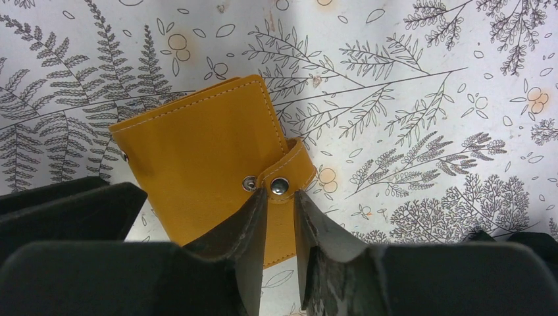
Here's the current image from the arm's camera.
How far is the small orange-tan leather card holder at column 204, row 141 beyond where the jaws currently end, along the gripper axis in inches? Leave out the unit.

0.6

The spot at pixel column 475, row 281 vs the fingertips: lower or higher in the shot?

lower

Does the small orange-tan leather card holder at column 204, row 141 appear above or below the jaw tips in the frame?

above

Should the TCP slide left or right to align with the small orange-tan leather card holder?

left

